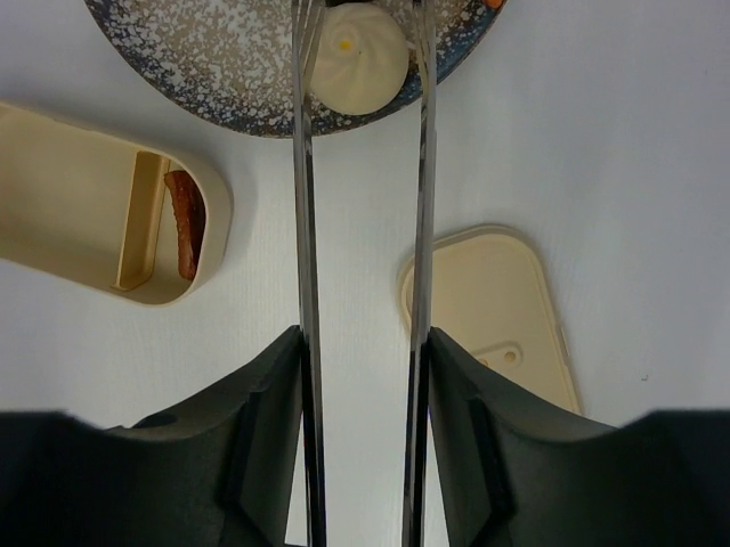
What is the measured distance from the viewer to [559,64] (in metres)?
0.266

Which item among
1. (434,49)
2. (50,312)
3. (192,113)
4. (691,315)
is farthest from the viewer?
(50,312)

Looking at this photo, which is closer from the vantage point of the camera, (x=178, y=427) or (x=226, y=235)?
(x=178, y=427)

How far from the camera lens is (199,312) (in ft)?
1.099

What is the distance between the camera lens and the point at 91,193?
315 mm

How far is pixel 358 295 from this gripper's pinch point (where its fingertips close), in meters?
0.169

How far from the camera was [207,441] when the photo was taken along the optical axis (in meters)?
0.061

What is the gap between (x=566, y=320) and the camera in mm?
306

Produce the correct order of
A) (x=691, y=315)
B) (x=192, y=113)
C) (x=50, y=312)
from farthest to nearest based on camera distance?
(x=50, y=312), (x=691, y=315), (x=192, y=113)

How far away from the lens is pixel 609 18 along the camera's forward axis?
10.12 inches

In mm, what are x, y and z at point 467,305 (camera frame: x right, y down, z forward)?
(67, 19, 306)

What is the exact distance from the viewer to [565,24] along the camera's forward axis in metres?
0.260

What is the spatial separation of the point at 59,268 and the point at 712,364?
45.4cm

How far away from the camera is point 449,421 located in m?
0.106

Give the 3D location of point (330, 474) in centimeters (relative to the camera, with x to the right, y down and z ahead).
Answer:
(-3.2, 16.0, 36.1)

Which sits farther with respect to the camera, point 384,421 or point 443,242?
point 384,421

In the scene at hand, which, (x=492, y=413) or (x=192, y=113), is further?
(x=192, y=113)

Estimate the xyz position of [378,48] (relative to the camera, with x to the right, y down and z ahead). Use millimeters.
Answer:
(4, -121, 234)

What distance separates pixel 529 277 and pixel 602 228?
0.056 m

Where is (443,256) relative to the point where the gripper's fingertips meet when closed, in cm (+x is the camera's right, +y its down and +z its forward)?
(5.1, -3.4, 14.8)

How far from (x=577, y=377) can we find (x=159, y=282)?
12.11 inches

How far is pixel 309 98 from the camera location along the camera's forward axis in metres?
0.274

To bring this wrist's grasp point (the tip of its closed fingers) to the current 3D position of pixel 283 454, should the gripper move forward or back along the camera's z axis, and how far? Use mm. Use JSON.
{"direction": "back", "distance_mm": 39}

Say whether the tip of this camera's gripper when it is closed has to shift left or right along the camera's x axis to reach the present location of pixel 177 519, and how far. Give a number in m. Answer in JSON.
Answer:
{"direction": "left", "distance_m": 0.023}

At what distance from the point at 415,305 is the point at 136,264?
19.7cm

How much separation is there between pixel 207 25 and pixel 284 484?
277 mm

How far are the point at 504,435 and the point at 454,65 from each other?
0.785 ft
